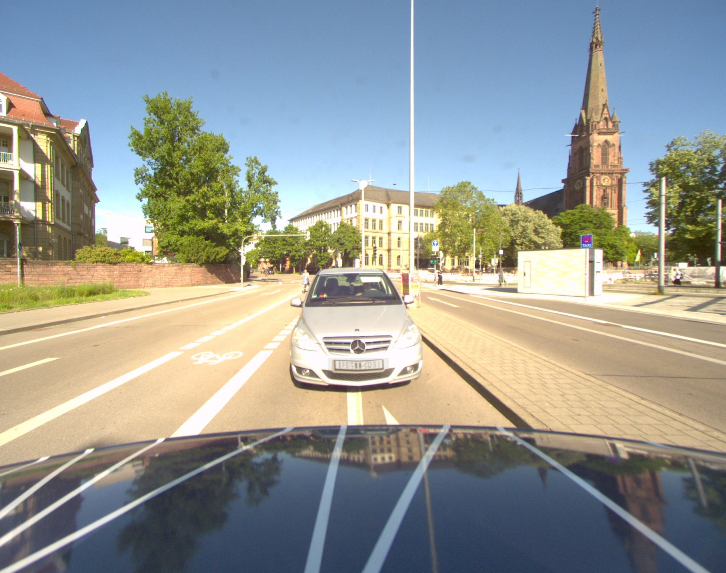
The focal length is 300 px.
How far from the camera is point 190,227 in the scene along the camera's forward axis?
99.5 feet

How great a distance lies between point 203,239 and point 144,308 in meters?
18.9

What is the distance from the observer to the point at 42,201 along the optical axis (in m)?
27.3

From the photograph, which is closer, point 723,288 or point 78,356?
point 78,356

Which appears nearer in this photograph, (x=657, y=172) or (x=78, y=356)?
(x=78, y=356)

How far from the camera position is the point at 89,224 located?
44648mm

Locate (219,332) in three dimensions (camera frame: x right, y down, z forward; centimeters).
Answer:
(-415, 131, 856)

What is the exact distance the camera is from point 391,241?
3153 inches

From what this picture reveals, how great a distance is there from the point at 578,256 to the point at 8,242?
1832 inches

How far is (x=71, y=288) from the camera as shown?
16970mm

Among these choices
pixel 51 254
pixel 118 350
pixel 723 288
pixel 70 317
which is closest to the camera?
pixel 118 350

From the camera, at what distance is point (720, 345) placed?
7.57 meters

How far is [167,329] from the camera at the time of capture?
352 inches

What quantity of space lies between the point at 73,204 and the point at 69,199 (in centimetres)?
159

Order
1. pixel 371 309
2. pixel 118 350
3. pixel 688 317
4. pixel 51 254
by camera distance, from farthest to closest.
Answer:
pixel 51 254 → pixel 688 317 → pixel 118 350 → pixel 371 309

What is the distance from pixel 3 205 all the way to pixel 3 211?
923mm

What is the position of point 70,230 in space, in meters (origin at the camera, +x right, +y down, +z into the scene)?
(-35.37, -6.76, 34.21)

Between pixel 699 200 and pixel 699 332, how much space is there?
1940 inches

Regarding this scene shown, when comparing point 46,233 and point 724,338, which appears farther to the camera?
point 46,233

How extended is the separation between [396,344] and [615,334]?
26.1 feet

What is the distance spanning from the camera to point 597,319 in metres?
11.0

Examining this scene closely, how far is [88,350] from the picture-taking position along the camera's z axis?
21.9ft

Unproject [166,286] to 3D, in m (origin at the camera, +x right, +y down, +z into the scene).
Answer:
(-17.97, -0.03, 26.58)
